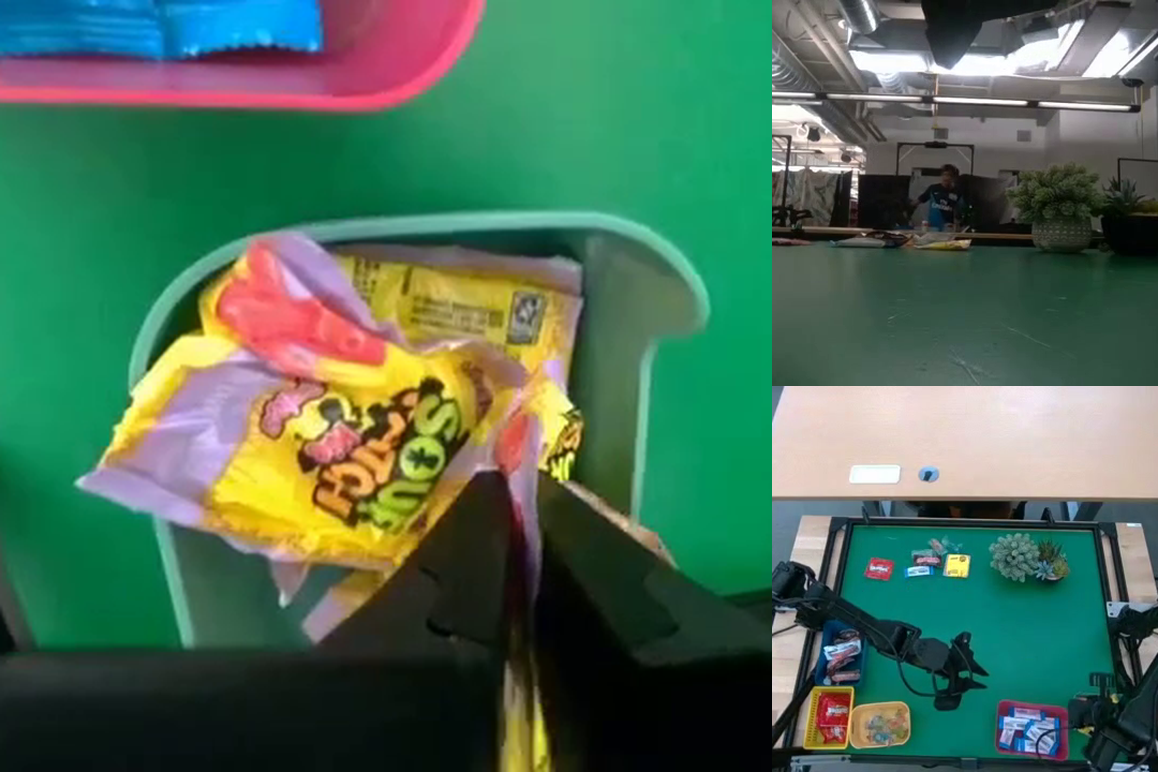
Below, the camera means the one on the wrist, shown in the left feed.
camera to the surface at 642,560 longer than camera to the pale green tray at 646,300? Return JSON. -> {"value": false}
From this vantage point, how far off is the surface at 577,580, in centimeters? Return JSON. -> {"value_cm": 6.9}
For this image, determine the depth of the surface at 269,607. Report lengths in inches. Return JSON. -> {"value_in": 6.7}
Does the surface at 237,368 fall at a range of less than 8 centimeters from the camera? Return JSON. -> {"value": false}
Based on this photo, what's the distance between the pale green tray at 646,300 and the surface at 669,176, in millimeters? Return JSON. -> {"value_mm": 54}
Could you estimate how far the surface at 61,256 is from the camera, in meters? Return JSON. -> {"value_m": 0.171}
